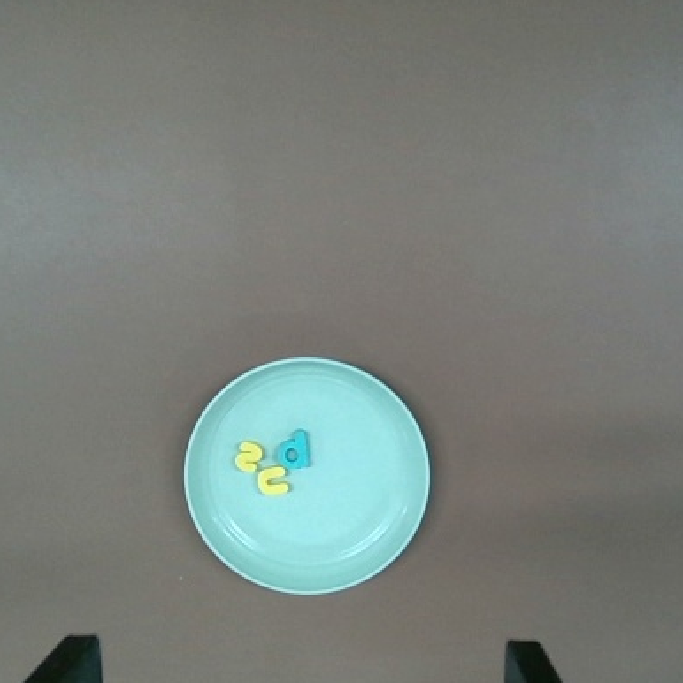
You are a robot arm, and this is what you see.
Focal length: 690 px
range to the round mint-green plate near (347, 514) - 22.9 inches
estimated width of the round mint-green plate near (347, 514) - 7.8 inches
